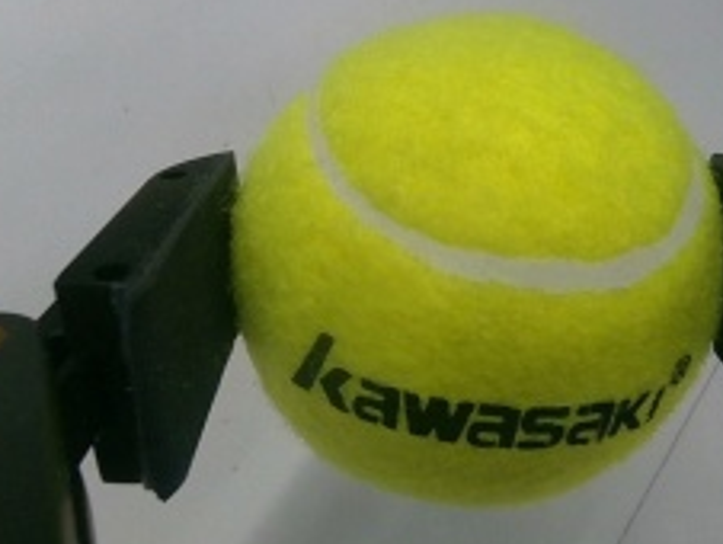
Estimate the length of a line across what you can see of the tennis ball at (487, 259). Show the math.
True size: about 6.7 cm
Endpoints: (235, 259), (721, 259)
Size in the image = 721 - 235 = 486 px
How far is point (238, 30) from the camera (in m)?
0.23
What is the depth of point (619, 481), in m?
0.19
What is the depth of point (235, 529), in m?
0.17
